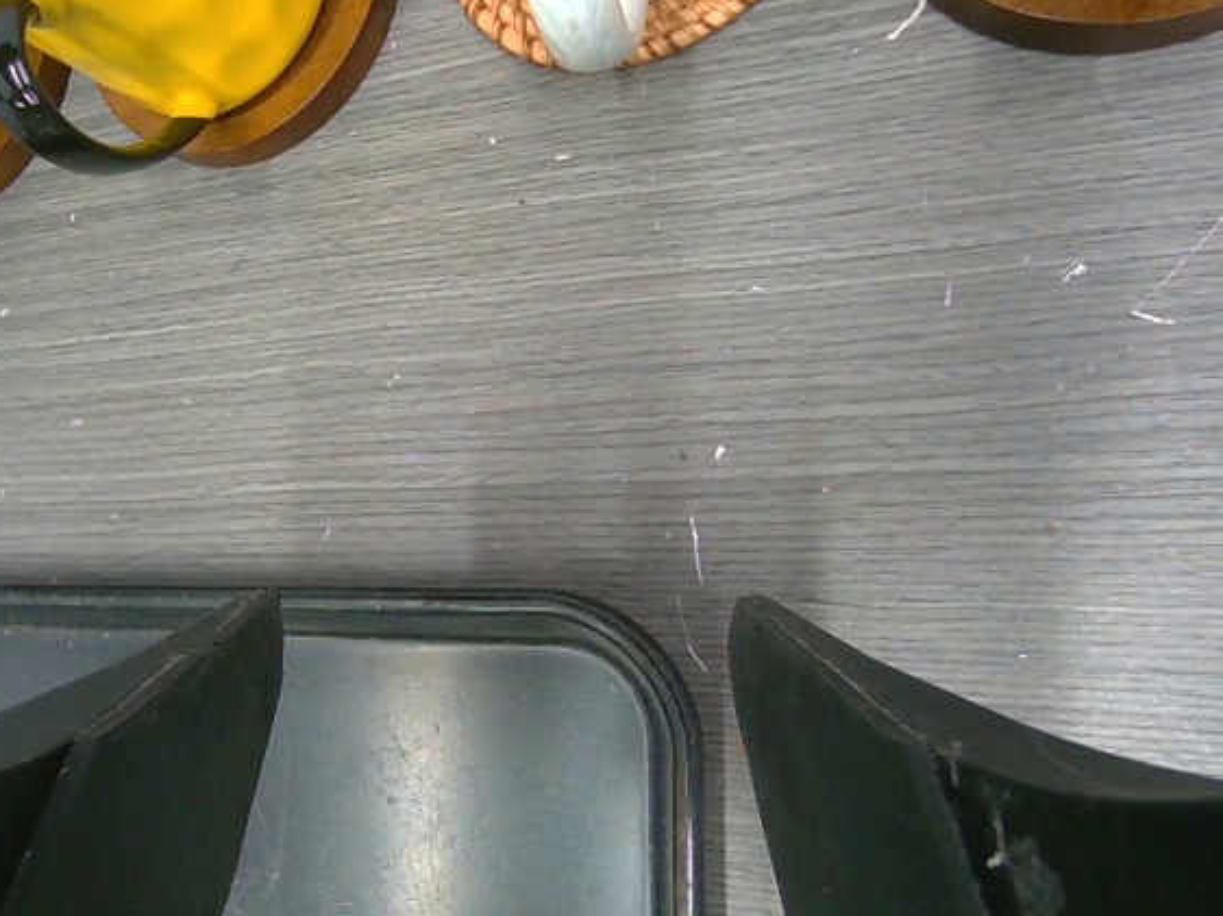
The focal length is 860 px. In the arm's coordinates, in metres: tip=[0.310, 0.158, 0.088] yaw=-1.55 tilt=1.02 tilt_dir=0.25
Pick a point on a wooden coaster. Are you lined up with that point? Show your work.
Wooden coaster: at (344, 42)
Going straight down, the gripper lands at: (581, 608)
Error right in the picture ≈ -0.070 m
Error up in the picture ≈ 0.159 m
Picture right, in the arm's axes = (cos(yaw), sin(yaw)) = (cos(-1.55), sin(-1.55)) = (0.021, -1.000)
Picture up, in the arm's axes = (-sin(yaw), cos(yaw)) = (1.000, 0.021)
Move = error right * picture right + error up * picture up = -0.070 * (0.021, -1.000) + 0.159 * (1.000, 0.021) = (0.158, 0.073) m
Target = tip + move = (0.310, 0.158) + (0.158, 0.073) = (0.468, 0.231) m
Length of the move = sqrt(0.158^2 + 0.073^2) = 0.174 m
Lined up (within 0.02 m)? 0.174 >= 0.02, so no
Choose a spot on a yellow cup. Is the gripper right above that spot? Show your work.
Yellow cup: at (186, 44)
Going straight down, the gripper lands at: (581, 608)
Error right in the picture ≈ -0.097 m
Error up in the picture ≈ 0.145 m
Picture right, in the arm's axes = (cos(yaw), sin(yaw)) = (cos(-1.55), sin(-1.55)) = (0.021, -1.000)
Picture up, in the arm's axes = (-sin(yaw), cos(yaw)) = (1.000, 0.021)
Move = error right * picture right + error up * picture up = -0.097 * (0.021, -1.000) + 0.145 * (1.000, 0.021) = (0.143, 0.100) m
Target = tip + move = (0.310, 0.158) + (0.143, 0.100) = (0.453, 0.258) m
Length of the move = sqrt(0.143^2 + 0.100^2) = 0.174 m
Lined up (within 0.02 m)? 0.174 >= 0.02, so no
